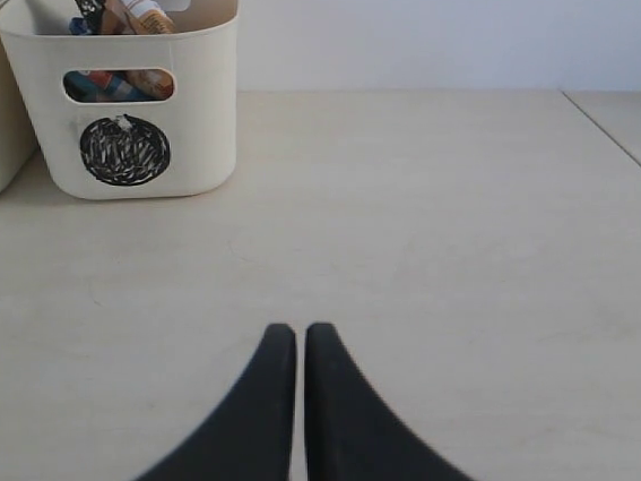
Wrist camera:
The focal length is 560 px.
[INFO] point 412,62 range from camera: 653 millimetres
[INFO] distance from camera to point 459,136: 585 millimetres
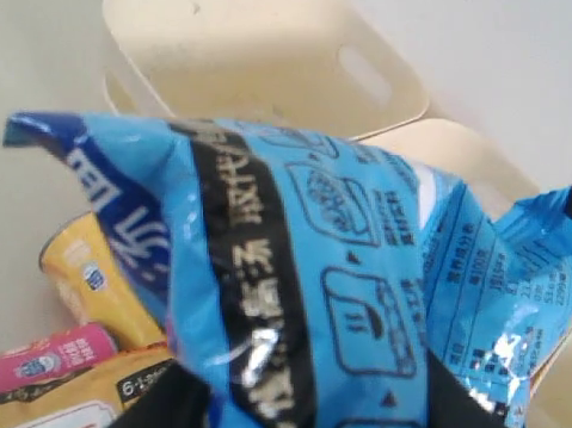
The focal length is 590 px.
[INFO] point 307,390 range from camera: 73 millimetres
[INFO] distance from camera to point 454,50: 486 millimetres
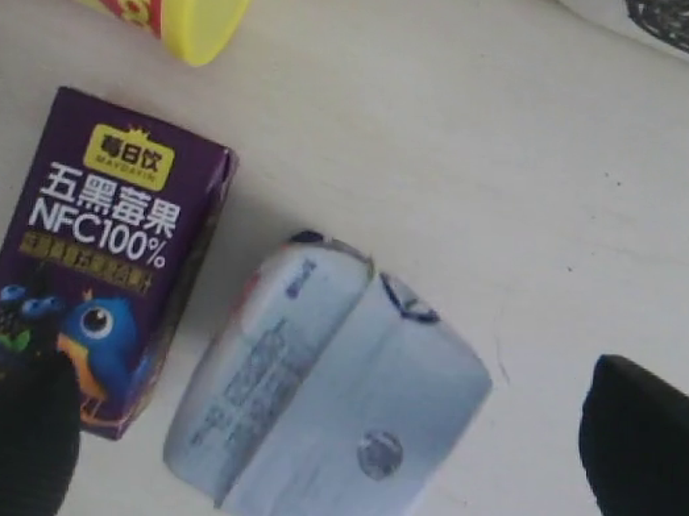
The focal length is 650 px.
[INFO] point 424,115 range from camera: 215 millimetres
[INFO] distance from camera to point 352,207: 216 millimetres
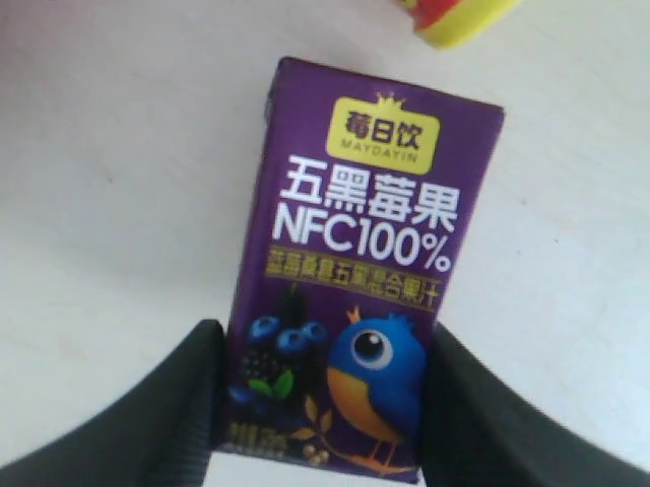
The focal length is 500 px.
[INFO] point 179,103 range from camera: 143 millimetres
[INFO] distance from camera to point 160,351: 158 millimetres
